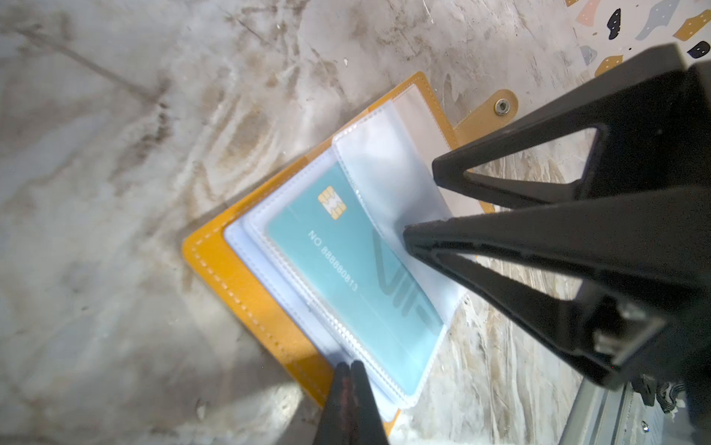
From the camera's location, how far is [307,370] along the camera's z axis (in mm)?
88

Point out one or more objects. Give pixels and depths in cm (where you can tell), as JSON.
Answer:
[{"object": "clear plastic sleeves", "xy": [243, 238]}, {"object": "thin teal plastic card", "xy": [344, 270], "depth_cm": 9.9}]

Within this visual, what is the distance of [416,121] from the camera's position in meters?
0.150

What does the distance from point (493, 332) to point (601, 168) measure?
0.343ft

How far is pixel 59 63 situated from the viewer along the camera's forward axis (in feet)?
0.242

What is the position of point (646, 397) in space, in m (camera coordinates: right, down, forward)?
(0.314, 0.177, 0.276)

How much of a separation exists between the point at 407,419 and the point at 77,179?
0.474 feet

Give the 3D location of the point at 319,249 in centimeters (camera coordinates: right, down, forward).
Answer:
(-1.4, 1.0, 9.4)

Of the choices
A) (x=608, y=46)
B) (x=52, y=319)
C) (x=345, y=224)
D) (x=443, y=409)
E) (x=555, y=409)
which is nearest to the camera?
(x=52, y=319)

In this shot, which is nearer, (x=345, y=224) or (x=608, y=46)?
(x=345, y=224)

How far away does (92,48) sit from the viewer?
0.079 metres

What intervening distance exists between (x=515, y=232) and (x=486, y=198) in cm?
6.1

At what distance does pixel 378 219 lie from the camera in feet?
0.375

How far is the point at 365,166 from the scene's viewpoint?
11.8 cm

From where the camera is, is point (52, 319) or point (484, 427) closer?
point (52, 319)

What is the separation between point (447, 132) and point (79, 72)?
168mm

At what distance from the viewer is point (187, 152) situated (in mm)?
87

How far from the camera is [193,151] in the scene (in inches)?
3.45
